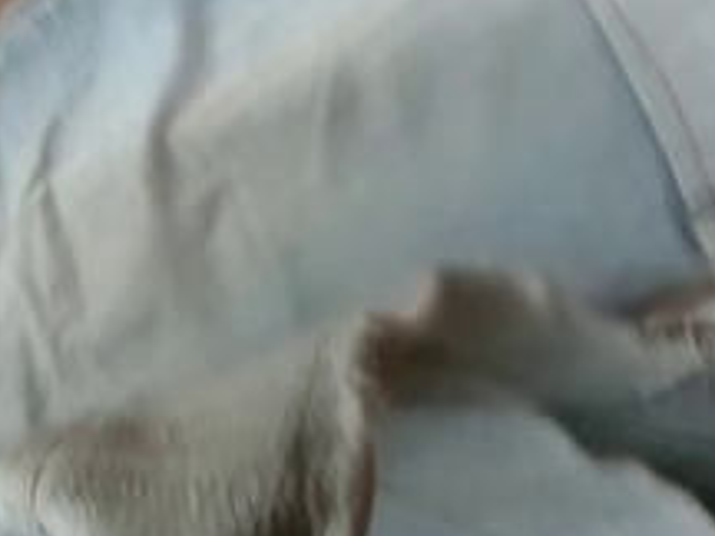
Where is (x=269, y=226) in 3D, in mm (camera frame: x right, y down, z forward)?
(-29, -13, 343)

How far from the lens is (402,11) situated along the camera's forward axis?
30.9 centimetres

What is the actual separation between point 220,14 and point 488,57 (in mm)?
102

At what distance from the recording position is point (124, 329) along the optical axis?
0.387m

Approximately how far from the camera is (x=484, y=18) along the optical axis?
0.962 feet

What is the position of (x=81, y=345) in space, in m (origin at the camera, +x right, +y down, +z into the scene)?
(-0.105, 0.030, 0.401)

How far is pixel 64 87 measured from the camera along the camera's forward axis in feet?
1.314

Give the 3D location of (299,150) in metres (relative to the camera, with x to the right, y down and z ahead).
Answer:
(-0.019, -0.037, 0.333)

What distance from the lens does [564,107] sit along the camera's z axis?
282mm

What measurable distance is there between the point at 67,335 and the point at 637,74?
23.6 centimetres

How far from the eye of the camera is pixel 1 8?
1.390ft

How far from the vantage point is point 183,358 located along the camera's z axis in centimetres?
37.0

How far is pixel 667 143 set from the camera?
26.7cm

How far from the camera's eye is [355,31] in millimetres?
319
